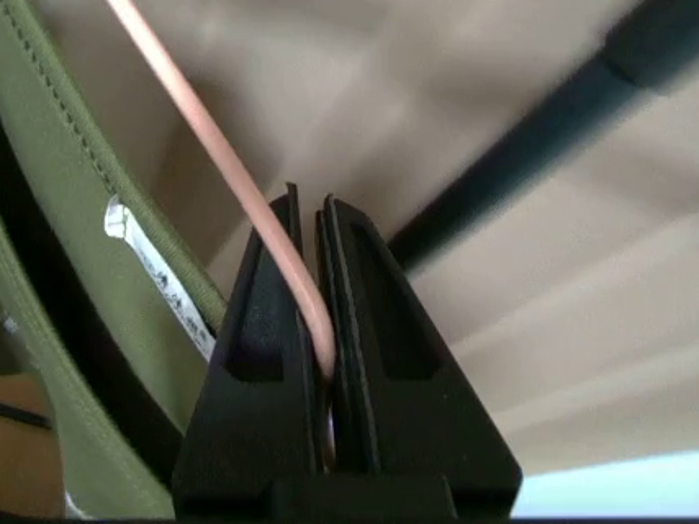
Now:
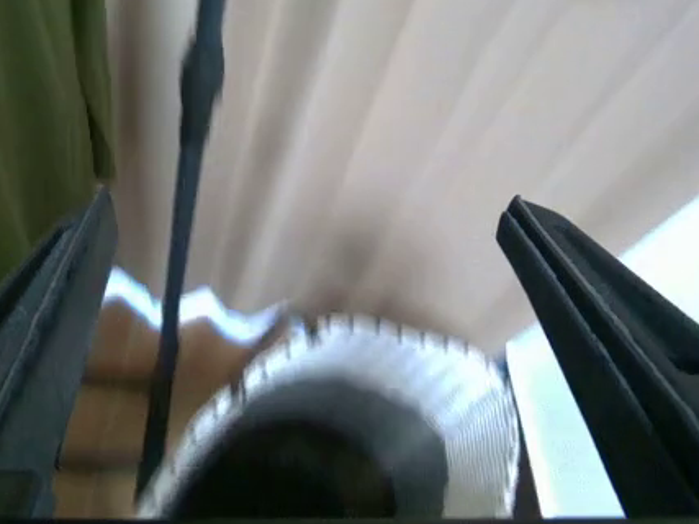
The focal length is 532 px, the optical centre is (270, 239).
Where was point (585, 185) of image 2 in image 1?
[616, 392]
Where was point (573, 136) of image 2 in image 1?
[623, 354]
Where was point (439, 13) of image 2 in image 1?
[534, 231]
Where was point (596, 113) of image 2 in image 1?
[656, 344]
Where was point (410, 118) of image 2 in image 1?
[462, 296]
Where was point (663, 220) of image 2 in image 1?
[682, 441]
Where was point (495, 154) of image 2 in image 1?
[536, 344]
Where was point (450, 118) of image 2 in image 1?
[505, 306]
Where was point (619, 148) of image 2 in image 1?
[666, 376]
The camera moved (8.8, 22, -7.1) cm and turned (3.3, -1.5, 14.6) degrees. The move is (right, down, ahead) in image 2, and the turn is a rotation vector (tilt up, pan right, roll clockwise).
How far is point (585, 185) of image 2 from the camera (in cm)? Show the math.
Match in image 1: (616, 392)
Lens distortion: small
With the camera's turn undone = (616, 392) rotated by (-3.3, 1.5, -14.6) degrees = (673, 331)
Parallax in y = 331 - 185 = 146 px
Pixels from centre = 331 - 239 = 92 px
Depth = (focal length · move down - pixels from centre · move ahead) / parallax = (532 · 22 - 92 · (-7.1)) / 146 = (11704 - (-653.2)) / 146 = 12357.2 / 146 = 84.6 cm
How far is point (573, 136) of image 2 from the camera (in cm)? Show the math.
Match in image 1: (623, 354)
Lens distortion: small
With the camera's turn undone = (623, 354) rotated by (-3.3, 1.5, -14.6) degrees = (669, 291)
Parallax in y = 291 - 136 = 155 px
Pixels from centre = 291 - 239 = 52 px
Depth = (focal length · move down - pixels from centre · move ahead) / parallax = (532 · 22 - 52 · (-7.1)) / 155 = (11704 - (-369.2)) / 155 = 12073.2 / 155 = 77.9 cm
